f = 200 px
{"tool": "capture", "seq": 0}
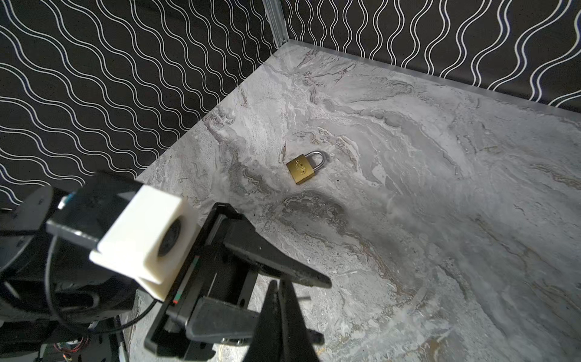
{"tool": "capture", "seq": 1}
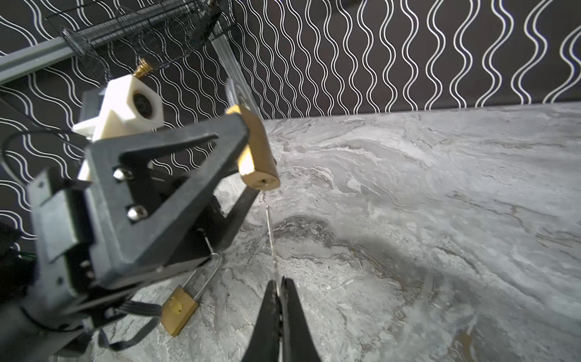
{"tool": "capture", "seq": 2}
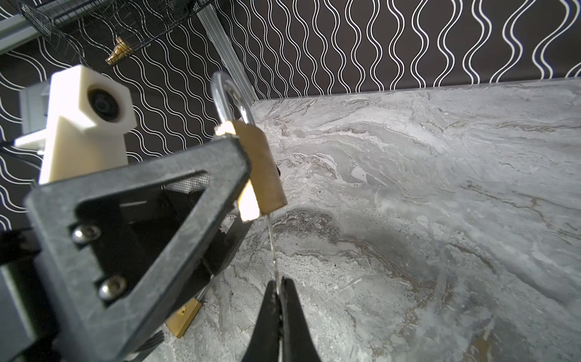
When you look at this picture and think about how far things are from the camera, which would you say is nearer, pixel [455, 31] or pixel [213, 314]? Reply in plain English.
In the comparison between pixel [455, 31] and pixel [213, 314], the closer to the camera is pixel [213, 314].

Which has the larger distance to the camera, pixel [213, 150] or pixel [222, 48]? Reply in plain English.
Comparing pixel [222, 48] and pixel [213, 150], the more distant object is pixel [222, 48].

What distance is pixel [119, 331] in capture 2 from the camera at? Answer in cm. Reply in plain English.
The depth at pixel [119, 331] in capture 2 is 6.7 centimeters.

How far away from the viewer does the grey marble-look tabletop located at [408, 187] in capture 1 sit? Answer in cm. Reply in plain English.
The estimated depth of the grey marble-look tabletop located at [408, 187] in capture 1 from the camera is 30.3 centimeters.

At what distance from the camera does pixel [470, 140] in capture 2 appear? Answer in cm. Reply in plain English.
The depth at pixel [470, 140] in capture 2 is 28.7 centimeters.

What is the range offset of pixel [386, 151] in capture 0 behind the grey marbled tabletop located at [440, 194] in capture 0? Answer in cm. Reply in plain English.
The depth of pixel [386, 151] in capture 0 exceeds that of the grey marbled tabletop located at [440, 194] in capture 0 by 5.9 centimeters.

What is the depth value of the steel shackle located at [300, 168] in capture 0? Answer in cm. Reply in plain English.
The steel shackle located at [300, 168] in capture 0 is at a depth of 37.7 centimeters.

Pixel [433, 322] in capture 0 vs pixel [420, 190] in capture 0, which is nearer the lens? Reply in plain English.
From the camera's viewpoint, the closer of pixel [433, 322] in capture 0 and pixel [420, 190] in capture 0 is pixel [433, 322] in capture 0.

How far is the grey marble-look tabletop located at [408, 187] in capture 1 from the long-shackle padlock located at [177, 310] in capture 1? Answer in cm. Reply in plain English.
In the real scene, the grey marble-look tabletop located at [408, 187] in capture 1 and the long-shackle padlock located at [177, 310] in capture 1 are separated by 37.9 centimeters, point to point.

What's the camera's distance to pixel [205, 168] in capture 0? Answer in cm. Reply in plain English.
From the look of it, pixel [205, 168] in capture 0 is 47.6 centimeters from the camera.

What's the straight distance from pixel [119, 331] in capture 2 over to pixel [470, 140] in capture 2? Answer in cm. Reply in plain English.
Taking depth into account, pixel [119, 331] in capture 2 and pixel [470, 140] in capture 2 are 40.2 centimeters apart.

